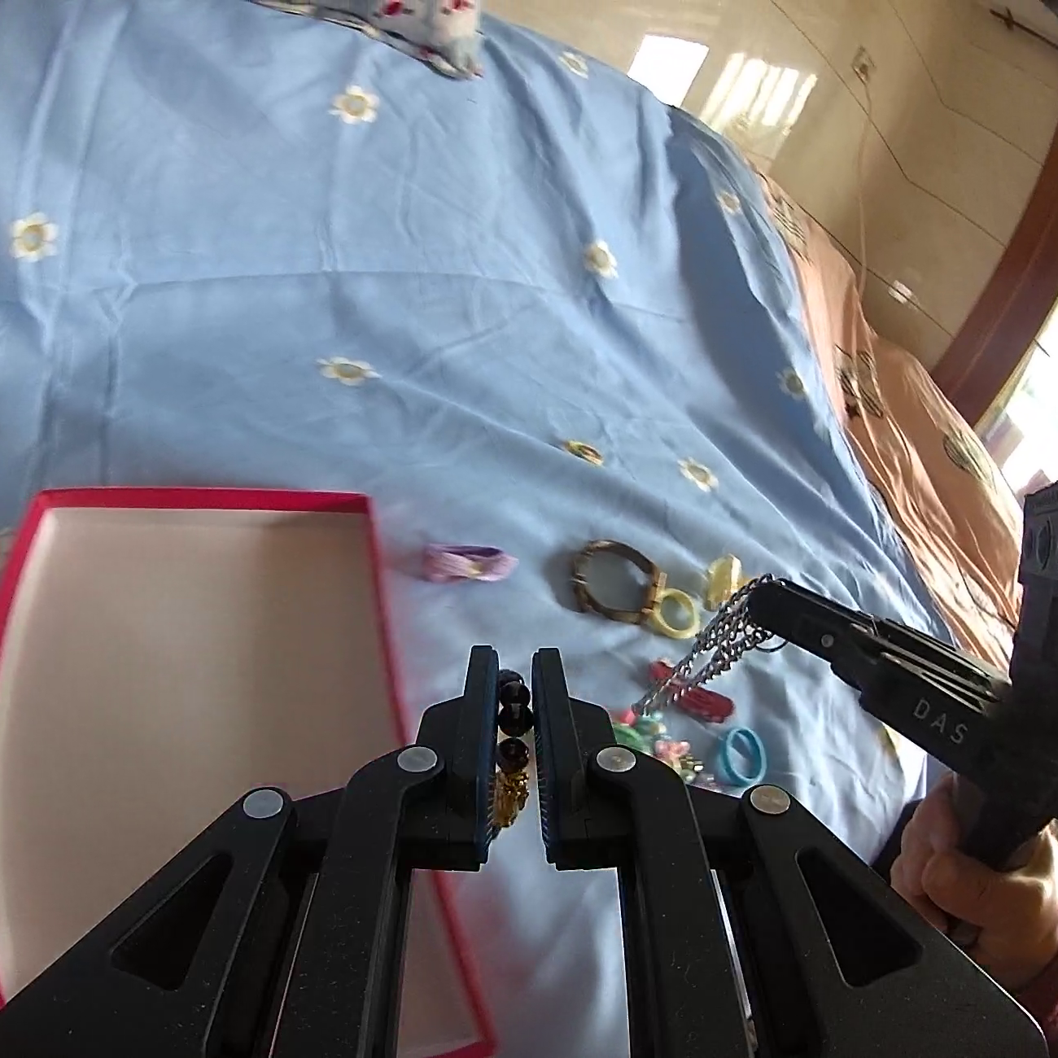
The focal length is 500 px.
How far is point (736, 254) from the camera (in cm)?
58.5
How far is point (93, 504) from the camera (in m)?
0.21
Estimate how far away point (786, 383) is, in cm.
58.9
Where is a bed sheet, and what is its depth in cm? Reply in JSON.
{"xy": [190, 240], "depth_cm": 31.0}
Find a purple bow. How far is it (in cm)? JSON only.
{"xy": [443, 560], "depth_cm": 27.0}
